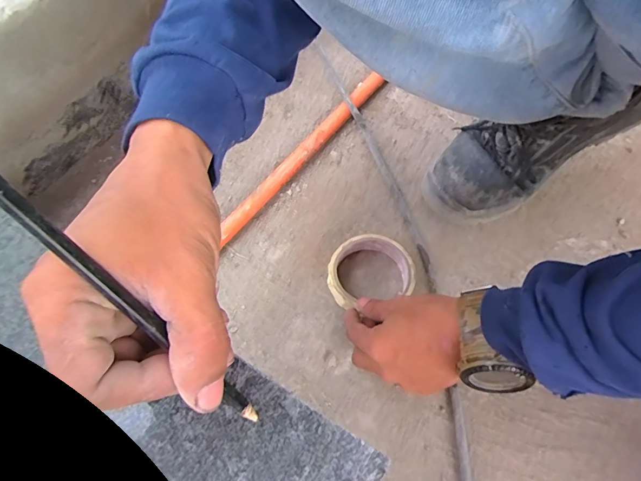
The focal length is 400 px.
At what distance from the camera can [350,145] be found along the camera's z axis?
21.36 inches

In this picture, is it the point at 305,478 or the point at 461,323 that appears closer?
the point at 305,478

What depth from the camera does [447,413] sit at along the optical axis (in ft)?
1.310

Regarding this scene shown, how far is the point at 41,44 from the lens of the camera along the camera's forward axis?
36.8 cm

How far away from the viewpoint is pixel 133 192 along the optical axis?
0.156 meters

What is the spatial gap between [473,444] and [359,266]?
20.4cm

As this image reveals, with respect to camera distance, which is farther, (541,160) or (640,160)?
(640,160)

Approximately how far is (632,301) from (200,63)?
249 millimetres

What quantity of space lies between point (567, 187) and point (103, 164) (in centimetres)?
59.2

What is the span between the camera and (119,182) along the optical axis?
157 mm

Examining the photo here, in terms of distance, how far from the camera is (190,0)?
0.216m

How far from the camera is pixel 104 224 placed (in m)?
0.144

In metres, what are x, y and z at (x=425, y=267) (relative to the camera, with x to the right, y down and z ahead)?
(0.117, 0.031, 0.464)

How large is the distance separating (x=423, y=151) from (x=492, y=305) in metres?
0.296

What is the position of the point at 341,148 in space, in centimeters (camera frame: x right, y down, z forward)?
(2.7, -12.3, 53.9)

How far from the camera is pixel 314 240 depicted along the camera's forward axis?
0.476 metres

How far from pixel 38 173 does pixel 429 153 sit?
487 mm

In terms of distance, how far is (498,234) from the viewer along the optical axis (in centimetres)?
49.5

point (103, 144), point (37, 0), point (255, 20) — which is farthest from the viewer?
point (103, 144)

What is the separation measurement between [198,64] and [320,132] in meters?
0.342

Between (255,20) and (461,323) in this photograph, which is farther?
(461,323)

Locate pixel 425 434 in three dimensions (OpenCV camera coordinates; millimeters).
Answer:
(99, 185, 390)

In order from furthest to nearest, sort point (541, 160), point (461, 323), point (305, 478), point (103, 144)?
1. point (103, 144)
2. point (541, 160)
3. point (461, 323)
4. point (305, 478)
